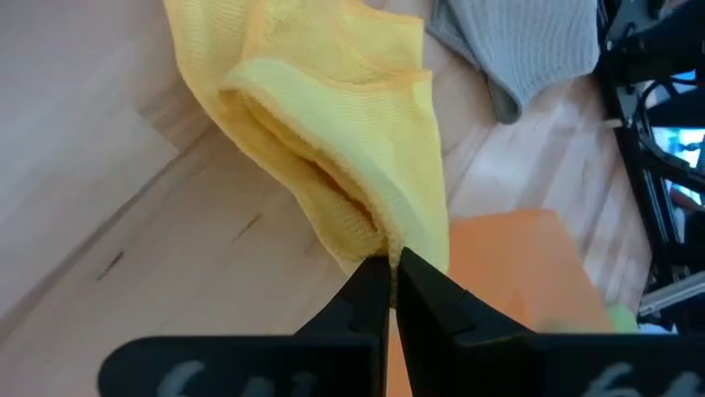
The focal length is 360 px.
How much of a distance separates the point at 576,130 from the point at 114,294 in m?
0.454

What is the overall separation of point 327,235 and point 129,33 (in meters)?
0.114

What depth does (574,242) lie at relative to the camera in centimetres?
40.6

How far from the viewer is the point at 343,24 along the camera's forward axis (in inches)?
7.28

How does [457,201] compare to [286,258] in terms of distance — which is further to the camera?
[457,201]

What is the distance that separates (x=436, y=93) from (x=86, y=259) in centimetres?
22.4

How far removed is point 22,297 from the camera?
0.123 m

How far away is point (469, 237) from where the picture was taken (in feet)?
0.909

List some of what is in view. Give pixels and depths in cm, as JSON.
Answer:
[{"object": "yellow towel", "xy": [379, 238], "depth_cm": 10.8}]

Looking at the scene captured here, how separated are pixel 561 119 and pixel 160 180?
15.32 inches

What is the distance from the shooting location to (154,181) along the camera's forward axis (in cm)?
14.6

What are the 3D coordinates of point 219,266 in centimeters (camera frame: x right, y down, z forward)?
(-6.3, 3.0, 16.4)

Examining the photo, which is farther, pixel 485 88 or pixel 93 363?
pixel 485 88

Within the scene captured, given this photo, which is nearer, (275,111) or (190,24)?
(275,111)

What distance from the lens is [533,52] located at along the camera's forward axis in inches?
11.52

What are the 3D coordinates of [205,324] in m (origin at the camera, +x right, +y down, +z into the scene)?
(-0.068, 0.055, 0.160)

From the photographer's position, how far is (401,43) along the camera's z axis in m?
0.206

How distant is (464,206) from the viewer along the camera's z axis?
276mm
